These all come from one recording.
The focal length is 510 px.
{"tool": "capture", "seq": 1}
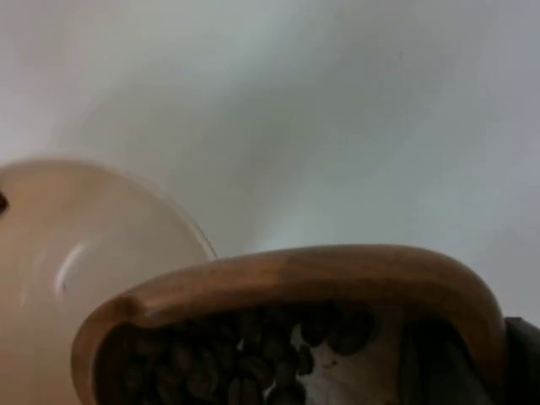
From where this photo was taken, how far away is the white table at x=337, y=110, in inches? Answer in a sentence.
That's 13 inches.

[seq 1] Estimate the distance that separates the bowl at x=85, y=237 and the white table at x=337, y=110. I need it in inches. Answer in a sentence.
I get 7 inches.

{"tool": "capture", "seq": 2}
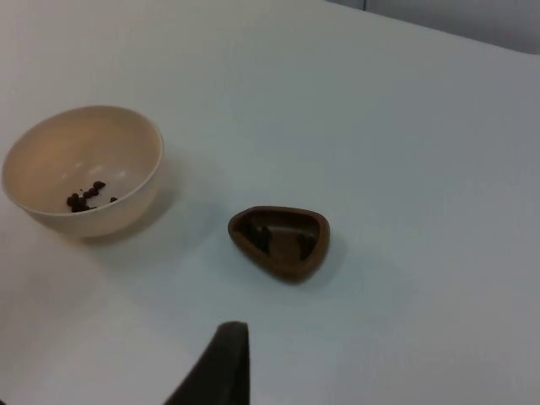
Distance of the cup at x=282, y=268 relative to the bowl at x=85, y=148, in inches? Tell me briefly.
10 inches or so.

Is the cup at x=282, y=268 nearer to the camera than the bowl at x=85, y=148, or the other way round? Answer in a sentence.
The cup is in front.

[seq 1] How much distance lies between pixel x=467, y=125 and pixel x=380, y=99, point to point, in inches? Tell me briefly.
roughly 2 inches

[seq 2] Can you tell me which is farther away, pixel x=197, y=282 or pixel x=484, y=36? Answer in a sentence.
Pixel x=484, y=36 is deeper.

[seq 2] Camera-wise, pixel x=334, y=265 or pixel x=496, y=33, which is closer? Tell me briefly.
Pixel x=334, y=265, I think.

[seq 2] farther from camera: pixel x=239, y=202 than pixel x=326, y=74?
No

